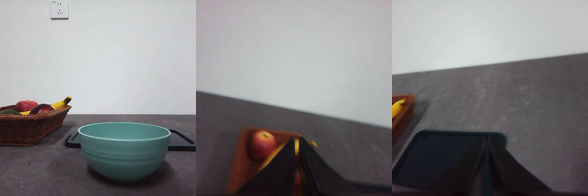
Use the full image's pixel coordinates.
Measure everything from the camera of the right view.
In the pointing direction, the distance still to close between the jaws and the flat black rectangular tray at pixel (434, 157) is 271 mm.
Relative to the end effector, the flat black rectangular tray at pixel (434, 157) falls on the left.
